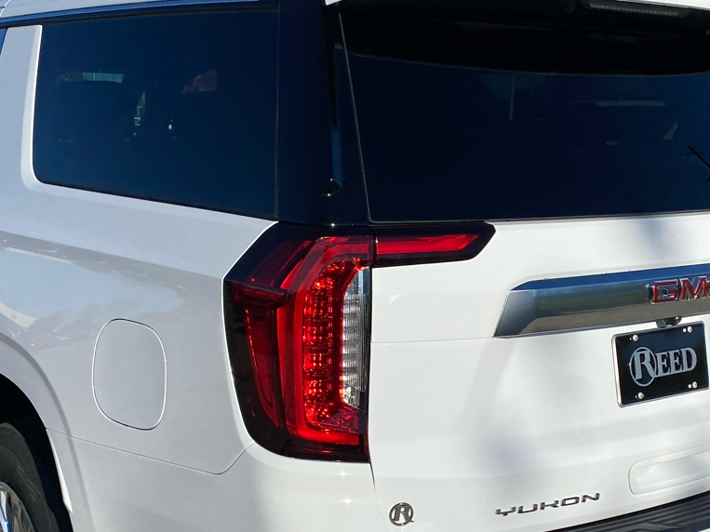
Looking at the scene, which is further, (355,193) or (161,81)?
(161,81)

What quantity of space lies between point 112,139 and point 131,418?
2.47ft

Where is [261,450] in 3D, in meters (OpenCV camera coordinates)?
(-0.17, 0.34, 2.00)

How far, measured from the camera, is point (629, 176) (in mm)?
2402

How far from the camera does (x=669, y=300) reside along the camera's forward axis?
2.30 m

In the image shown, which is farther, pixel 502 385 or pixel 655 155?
pixel 655 155

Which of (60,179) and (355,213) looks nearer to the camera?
(355,213)

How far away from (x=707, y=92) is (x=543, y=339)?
0.94 metres

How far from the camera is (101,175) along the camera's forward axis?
2.60 meters

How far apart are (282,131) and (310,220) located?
0.22m

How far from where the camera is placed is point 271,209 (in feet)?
6.87

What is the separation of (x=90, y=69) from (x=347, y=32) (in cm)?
90

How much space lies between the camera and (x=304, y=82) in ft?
7.01

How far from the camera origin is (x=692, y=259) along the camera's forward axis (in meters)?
2.36

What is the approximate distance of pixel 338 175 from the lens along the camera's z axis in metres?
2.04

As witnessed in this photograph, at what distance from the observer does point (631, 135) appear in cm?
247

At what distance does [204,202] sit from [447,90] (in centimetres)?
55

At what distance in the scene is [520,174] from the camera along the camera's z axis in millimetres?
2236

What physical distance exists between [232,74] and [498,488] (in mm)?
1021

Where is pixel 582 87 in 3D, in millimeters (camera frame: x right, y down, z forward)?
(502, -392, 2437)

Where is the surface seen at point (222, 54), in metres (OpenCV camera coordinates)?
(-0.29, -0.46, 2.38)
